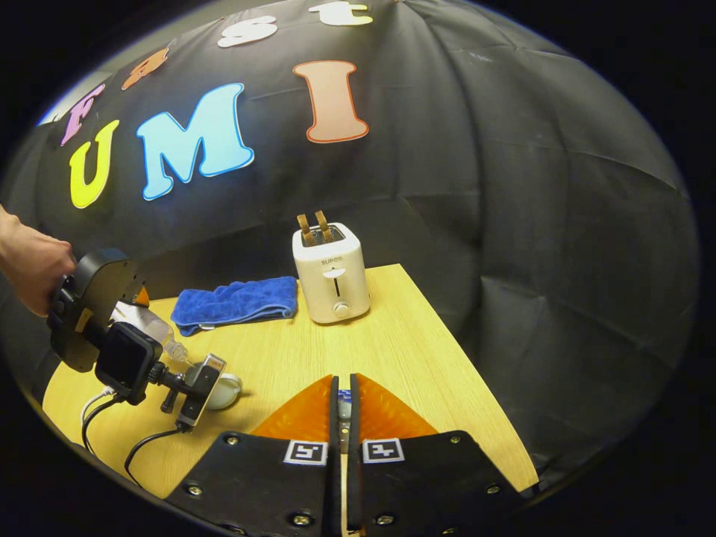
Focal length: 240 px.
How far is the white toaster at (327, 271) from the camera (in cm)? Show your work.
Actual span ~ 11.4 cm
Opposite edges: (299, 276), (364, 266)
Apparent span = sqrt((364 - 299)**2 + (276 - 266)**2) = 66 px
Distance from the camera = focal length * actual span / apparent span = 240 * 11.4 / 66 = 41.5 cm
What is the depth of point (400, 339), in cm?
37.3
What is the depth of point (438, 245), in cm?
59.0
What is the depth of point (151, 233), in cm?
53.4
